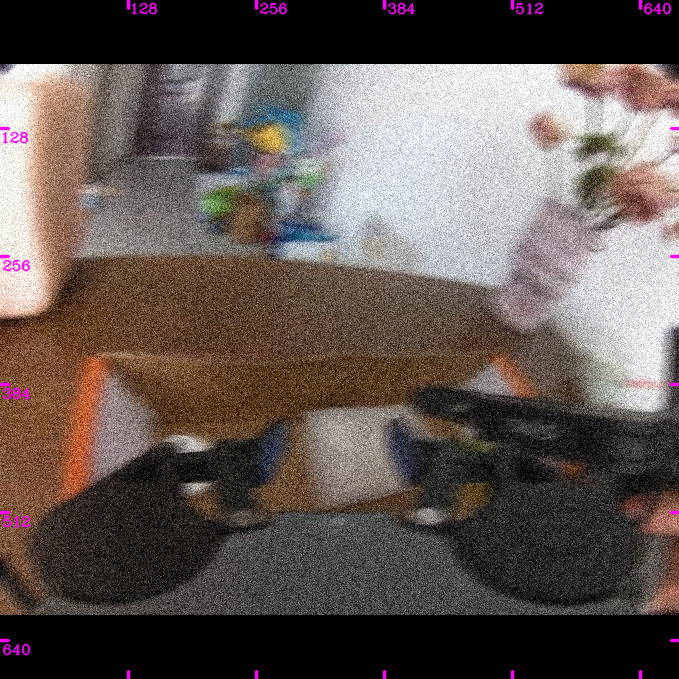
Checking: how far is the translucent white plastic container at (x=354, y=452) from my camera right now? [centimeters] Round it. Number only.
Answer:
19
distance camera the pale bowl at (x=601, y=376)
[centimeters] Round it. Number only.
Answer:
39
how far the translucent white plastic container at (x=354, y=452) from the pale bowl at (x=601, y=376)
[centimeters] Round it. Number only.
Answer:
46
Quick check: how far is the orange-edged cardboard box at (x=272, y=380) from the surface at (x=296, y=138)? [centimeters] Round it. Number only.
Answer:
211
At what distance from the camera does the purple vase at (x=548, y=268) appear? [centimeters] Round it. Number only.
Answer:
42
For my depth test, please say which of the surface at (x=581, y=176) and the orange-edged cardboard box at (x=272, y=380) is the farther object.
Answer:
surface at (x=581, y=176)
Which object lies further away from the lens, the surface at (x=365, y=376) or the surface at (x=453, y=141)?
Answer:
surface at (x=453, y=141)
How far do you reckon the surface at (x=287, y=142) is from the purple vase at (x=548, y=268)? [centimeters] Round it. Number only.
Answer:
204
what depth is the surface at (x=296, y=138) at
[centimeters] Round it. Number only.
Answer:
176
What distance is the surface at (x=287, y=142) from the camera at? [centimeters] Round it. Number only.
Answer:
184
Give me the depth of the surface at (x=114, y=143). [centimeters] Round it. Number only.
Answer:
245
